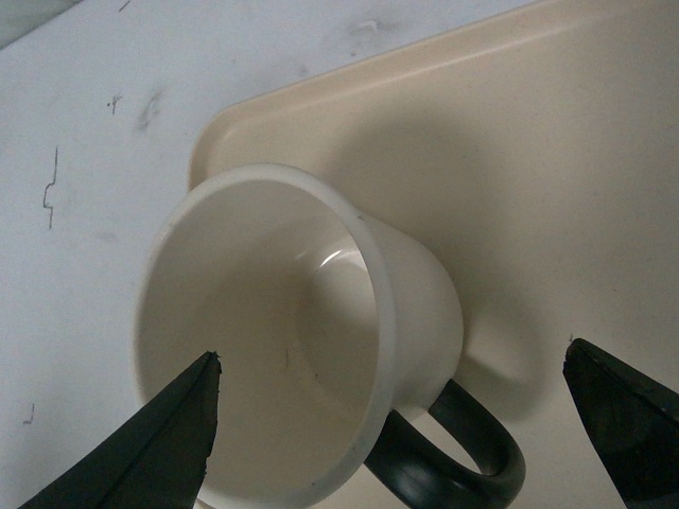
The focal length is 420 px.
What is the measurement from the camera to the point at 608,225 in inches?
5.94

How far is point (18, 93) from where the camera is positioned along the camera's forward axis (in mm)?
403

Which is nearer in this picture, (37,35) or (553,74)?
(553,74)

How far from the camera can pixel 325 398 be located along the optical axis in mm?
193

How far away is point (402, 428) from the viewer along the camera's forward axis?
106mm

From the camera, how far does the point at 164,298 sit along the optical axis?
0.144 meters

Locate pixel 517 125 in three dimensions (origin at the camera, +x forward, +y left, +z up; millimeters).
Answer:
(171, -72, 54)

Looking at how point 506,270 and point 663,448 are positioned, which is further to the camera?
point 506,270

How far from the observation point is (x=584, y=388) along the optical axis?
9.5cm

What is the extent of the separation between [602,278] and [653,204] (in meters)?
0.030

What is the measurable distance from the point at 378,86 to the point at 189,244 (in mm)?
122

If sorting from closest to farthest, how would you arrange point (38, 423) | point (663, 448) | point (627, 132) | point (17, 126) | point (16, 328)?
1. point (663, 448)
2. point (627, 132)
3. point (38, 423)
4. point (16, 328)
5. point (17, 126)

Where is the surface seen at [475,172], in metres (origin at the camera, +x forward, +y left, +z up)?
(0.177, -0.057, 0.037)

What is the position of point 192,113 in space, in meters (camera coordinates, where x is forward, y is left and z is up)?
(0.275, 0.097, 0.095)

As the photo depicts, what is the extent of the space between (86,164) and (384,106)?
0.835 ft

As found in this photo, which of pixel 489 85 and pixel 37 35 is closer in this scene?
pixel 489 85

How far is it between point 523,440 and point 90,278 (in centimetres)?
29.6

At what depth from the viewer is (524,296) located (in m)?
0.161

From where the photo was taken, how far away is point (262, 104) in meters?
0.234

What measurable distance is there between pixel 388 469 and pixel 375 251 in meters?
0.053

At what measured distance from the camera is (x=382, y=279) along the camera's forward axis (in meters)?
0.101

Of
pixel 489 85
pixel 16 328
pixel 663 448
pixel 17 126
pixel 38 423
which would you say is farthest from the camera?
pixel 17 126

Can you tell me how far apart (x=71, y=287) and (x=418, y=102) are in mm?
284
